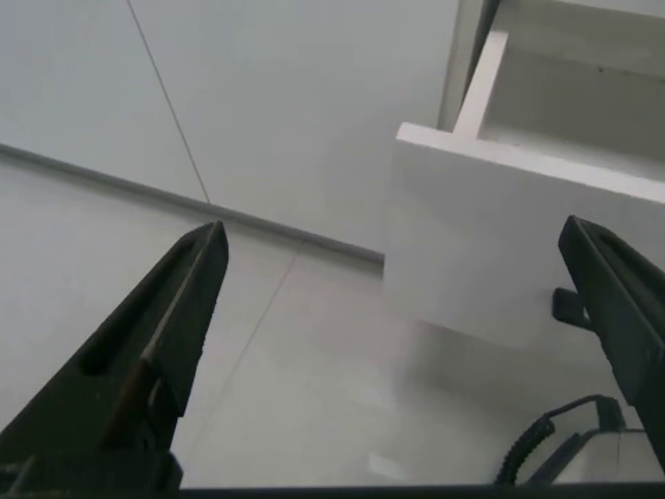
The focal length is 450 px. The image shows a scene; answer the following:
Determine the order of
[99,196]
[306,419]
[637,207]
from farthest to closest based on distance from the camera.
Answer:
[99,196] > [306,419] > [637,207]

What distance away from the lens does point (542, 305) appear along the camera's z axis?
0.350 metres

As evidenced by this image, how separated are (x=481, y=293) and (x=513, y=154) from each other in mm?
135

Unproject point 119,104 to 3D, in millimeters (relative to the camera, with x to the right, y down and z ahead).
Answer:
(-316, -216, 704)

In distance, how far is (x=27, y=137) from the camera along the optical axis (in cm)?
87.7

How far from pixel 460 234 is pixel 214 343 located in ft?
1.928

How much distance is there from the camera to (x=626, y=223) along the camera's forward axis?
0.264 meters

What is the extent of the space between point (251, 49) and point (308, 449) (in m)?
0.557

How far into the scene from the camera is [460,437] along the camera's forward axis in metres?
0.682

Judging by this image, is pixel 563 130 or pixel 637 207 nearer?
pixel 637 207

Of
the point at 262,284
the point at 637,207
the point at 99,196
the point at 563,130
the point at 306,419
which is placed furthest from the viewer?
the point at 99,196

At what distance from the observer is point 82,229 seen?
0.950 m

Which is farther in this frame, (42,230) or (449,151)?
(42,230)

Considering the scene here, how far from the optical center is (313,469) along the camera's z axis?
26.59 inches

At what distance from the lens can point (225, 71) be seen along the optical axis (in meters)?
0.577

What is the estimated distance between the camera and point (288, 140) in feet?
2.068

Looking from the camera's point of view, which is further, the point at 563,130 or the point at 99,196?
the point at 99,196

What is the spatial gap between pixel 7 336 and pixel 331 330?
1.842 feet

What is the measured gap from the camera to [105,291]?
2.849 ft

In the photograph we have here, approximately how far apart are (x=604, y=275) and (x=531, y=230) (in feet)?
0.664

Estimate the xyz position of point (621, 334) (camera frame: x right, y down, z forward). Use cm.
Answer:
(6.5, 1.9, 9.9)

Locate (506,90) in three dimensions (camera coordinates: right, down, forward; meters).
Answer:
(0.225, -0.206, 0.584)

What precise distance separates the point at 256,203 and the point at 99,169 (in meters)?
0.325
